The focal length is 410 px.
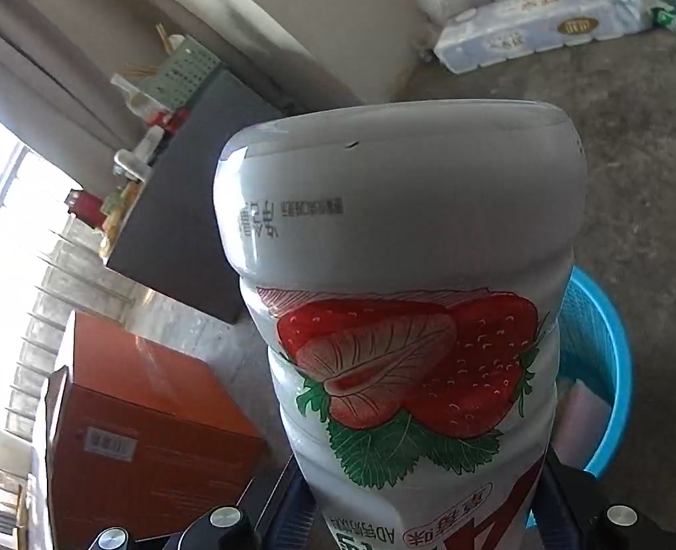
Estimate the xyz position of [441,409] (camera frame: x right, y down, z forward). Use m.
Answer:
(0.018, 0.023, 0.067)

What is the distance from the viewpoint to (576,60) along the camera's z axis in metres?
0.685

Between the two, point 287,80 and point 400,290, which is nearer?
point 400,290

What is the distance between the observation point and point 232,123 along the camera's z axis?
0.978 m

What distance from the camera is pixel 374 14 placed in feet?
3.229

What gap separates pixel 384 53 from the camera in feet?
3.414

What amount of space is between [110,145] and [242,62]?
46.5 centimetres

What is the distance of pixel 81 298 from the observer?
1.990 meters

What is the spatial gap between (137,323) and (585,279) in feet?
6.711

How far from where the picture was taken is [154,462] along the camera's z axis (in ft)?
2.192

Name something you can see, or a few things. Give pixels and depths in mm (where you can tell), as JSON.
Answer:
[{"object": "basket", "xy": [608, 364]}, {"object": "bottle", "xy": [404, 324], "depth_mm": 63}]

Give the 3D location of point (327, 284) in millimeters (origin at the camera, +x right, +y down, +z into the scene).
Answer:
(-2, 1, 64)

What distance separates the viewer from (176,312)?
4.918 ft

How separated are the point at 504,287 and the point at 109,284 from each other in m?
2.419

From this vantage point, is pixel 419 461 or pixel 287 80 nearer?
pixel 419 461

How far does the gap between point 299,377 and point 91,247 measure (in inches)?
92.51

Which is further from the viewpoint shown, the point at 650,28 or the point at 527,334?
the point at 650,28

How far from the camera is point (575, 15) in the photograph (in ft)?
2.113
